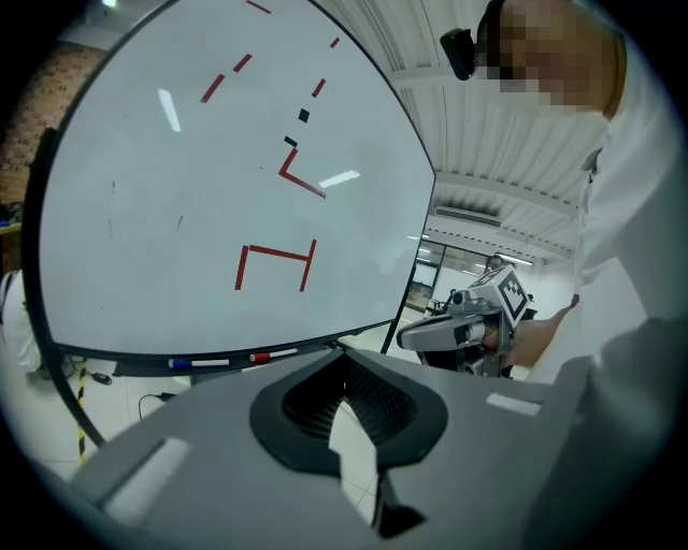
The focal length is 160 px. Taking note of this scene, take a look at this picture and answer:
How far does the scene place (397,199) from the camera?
558mm

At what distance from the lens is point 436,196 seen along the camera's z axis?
9.349 feet

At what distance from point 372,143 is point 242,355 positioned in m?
0.628

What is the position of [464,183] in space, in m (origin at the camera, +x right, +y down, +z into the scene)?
(1.842, -1.381, 1.966)

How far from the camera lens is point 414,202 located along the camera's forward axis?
66.8 cm

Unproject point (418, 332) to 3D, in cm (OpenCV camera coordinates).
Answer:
(8.5, 6.9, 17.2)

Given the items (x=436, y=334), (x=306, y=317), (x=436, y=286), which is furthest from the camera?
(x=436, y=286)

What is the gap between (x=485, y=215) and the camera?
2.552m

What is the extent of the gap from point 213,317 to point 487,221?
159.39 inches

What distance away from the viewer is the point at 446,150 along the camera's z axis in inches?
64.96

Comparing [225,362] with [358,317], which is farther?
[358,317]

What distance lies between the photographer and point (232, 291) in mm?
254

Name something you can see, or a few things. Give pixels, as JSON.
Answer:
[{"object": "blue-capped marker", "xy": [194, 363]}]

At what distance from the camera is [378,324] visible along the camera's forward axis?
2.386 ft

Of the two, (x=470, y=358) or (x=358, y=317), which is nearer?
(x=470, y=358)

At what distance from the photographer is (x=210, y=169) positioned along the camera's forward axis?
17.5cm

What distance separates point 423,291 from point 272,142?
4.629 meters

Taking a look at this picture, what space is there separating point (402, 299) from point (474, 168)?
7.891 ft
